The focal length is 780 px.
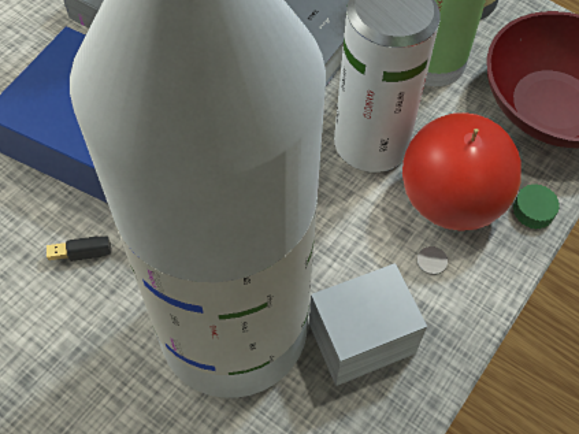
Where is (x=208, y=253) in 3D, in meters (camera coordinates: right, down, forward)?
(-0.030, 0.014, 0.298)

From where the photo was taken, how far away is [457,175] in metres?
0.455

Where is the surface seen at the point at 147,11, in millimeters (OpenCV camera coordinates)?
(-41, -59, 225)

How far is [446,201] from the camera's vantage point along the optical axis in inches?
18.20

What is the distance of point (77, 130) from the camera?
0.495 metres

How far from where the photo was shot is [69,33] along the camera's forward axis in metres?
0.535

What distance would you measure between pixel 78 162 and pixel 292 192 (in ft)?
0.780

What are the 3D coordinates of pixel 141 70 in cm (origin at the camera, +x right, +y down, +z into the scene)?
(-4.4, -4.4, 23.5)

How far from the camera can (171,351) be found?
1.369 ft

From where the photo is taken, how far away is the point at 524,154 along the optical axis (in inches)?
21.28

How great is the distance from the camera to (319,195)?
0.522 meters

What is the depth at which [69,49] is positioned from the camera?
0.528 m

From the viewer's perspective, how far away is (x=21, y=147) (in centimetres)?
51.0
